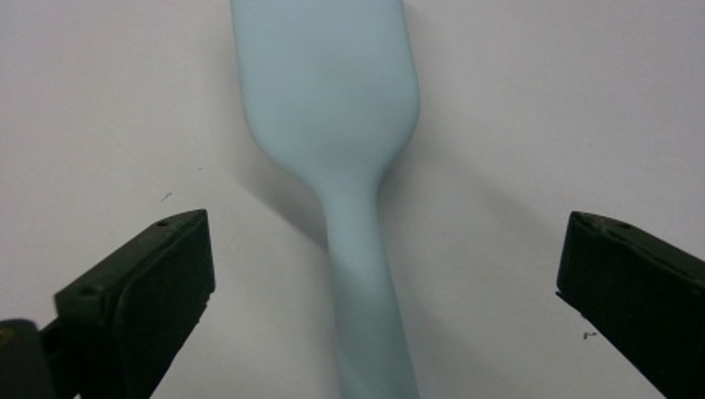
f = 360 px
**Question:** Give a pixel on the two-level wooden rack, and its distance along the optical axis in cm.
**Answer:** no two-level wooden rack in view

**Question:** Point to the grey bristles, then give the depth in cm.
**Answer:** not found

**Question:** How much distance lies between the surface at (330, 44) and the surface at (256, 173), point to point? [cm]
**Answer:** around 6.6 cm

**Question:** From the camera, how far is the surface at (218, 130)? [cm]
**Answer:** around 17.2 cm

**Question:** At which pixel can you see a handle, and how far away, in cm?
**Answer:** (366, 281), 12.7 cm

